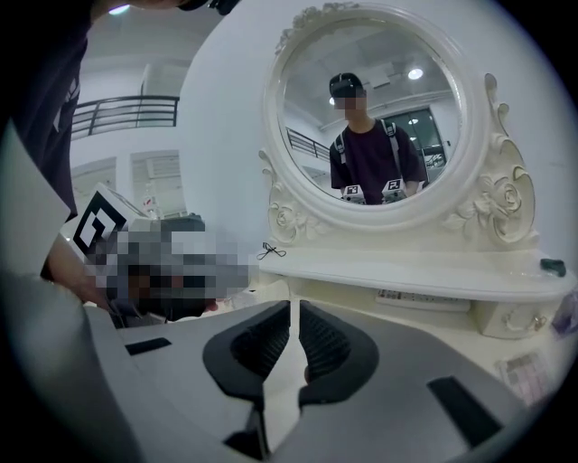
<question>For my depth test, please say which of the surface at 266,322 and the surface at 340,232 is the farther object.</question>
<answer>the surface at 340,232</answer>
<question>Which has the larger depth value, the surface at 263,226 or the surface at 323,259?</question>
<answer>the surface at 263,226</answer>
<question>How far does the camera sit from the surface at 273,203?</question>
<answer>16.9 inches</answer>
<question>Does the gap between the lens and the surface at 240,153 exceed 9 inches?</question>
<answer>yes</answer>
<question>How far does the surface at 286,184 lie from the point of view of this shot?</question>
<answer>14.1 inches</answer>
